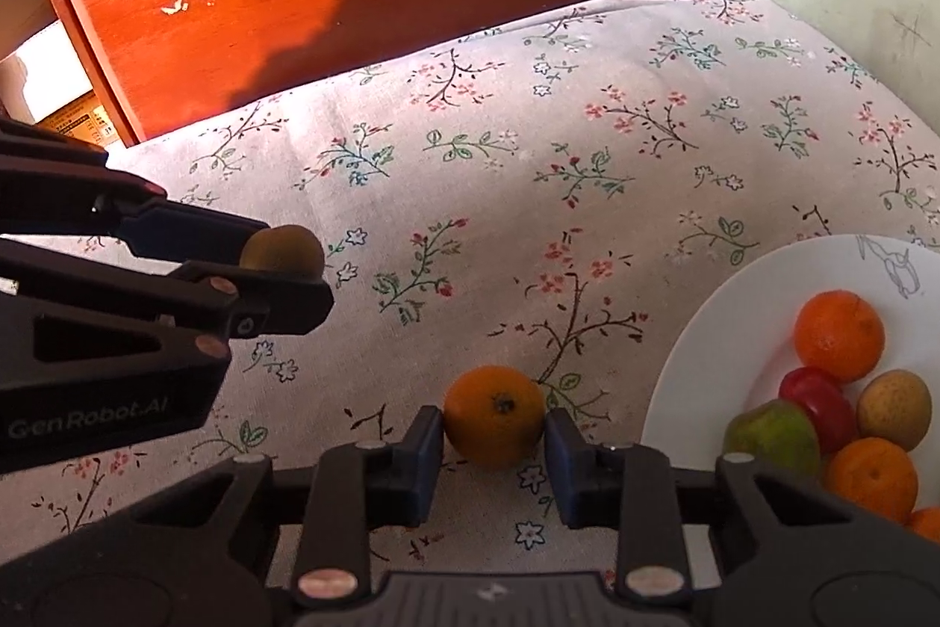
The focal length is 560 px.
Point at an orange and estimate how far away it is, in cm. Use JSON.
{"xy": [491, 406], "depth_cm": 13.8}
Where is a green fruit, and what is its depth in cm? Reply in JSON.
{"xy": [778, 433], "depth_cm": 13.5}
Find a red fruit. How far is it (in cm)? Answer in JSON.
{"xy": [811, 388], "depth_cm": 15.0}
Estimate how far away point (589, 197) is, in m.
0.232
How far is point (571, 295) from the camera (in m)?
0.202
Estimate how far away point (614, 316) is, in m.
0.195
